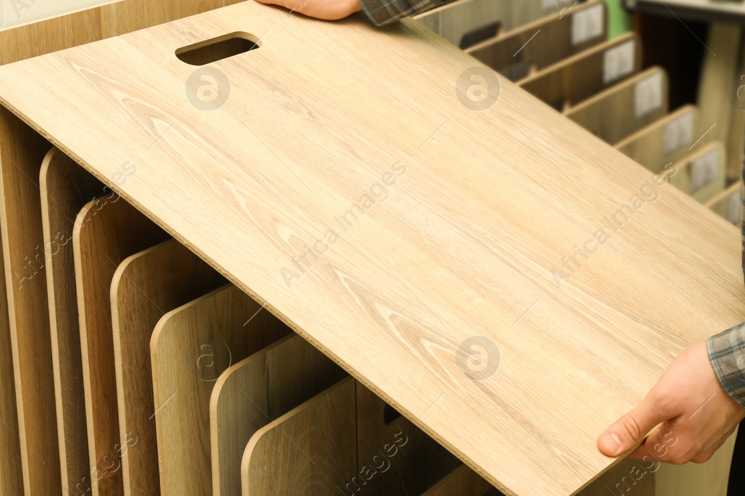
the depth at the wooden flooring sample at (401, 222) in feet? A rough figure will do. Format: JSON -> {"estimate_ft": 5}
